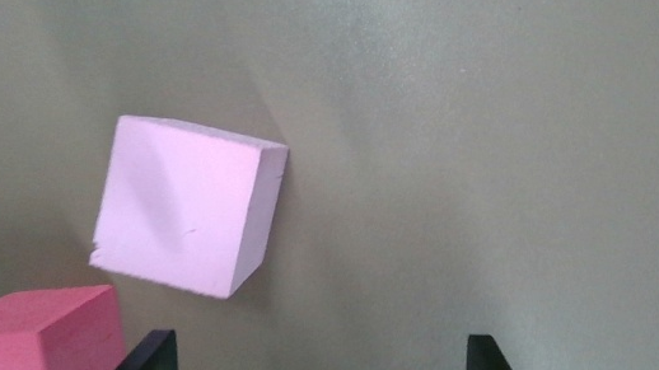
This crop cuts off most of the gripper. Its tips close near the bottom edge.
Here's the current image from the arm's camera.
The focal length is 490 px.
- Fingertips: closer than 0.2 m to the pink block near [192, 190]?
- yes
